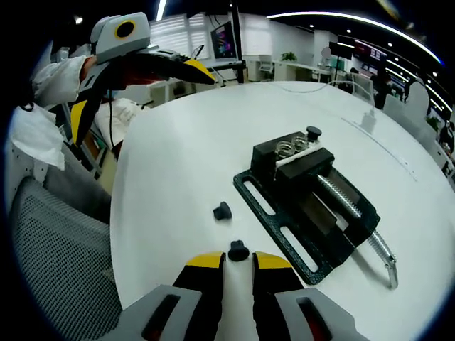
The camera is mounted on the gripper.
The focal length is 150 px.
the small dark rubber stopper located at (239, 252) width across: 1.6 cm
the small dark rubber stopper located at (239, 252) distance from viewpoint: 11.8 cm
